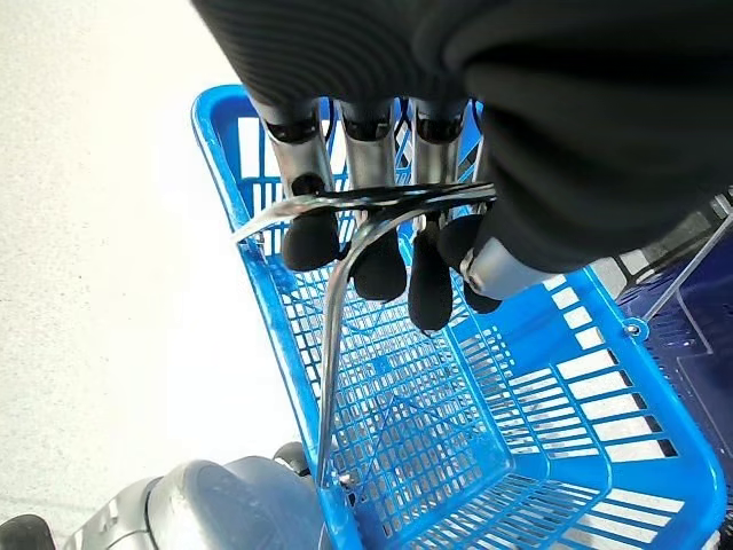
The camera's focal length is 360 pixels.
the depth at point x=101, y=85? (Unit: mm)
Point x=101, y=85 sits about 744 millimetres away.
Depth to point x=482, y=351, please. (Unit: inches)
The depth is 18.2 inches.
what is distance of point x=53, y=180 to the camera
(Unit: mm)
About 656 millimetres from the camera.
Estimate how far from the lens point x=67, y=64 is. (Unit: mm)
742 millimetres.
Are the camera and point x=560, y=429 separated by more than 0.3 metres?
Yes.
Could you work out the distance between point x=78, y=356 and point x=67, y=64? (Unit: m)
About 0.629 metres apart.
